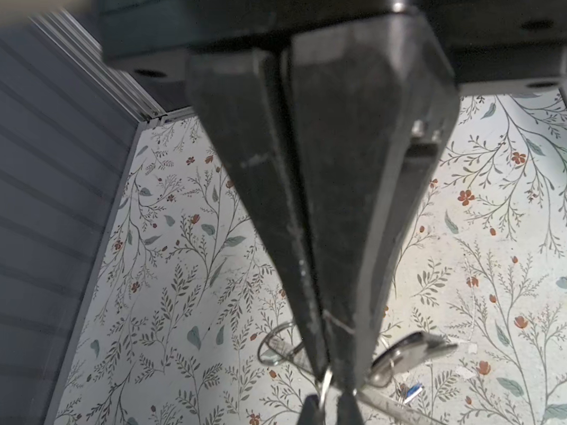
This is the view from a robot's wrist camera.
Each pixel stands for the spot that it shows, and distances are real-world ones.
Prompt: From pixel [122, 207], how far is pixel [267, 314]?
Response: Just about 35.9 centimetres.

Prompt: Please identify which of pixel [21, 374] and pixel [556, 365] is nearest the camera.
Response: Looks like pixel [556, 365].

Prompt: Camera distance of pixel [75, 257]?
Response: The camera is 63.7 centimetres from pixel [75, 257].

Prompt: Of the two, pixel [267, 314] and pixel [122, 207], which is closest to the camera?
Response: Pixel [267, 314] is nearer the lens.

